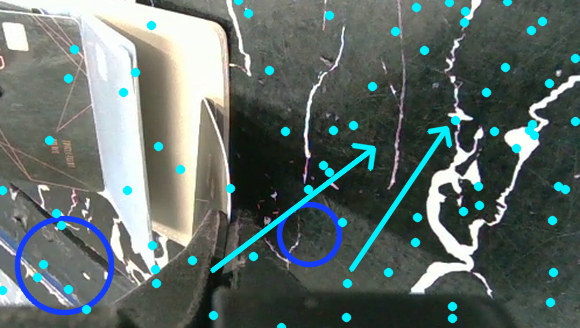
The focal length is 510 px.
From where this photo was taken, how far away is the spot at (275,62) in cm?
about 15.0 cm

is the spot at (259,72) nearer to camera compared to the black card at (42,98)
yes

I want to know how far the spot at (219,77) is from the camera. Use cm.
about 16.4 cm

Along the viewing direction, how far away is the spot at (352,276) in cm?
about 17.3 cm

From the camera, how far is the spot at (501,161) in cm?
about 12.6 cm

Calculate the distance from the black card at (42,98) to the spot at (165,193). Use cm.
about 6.6 cm

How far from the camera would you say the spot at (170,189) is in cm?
about 20.4 cm

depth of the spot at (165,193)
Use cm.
about 20.8 cm

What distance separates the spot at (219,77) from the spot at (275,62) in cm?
about 2.3 cm

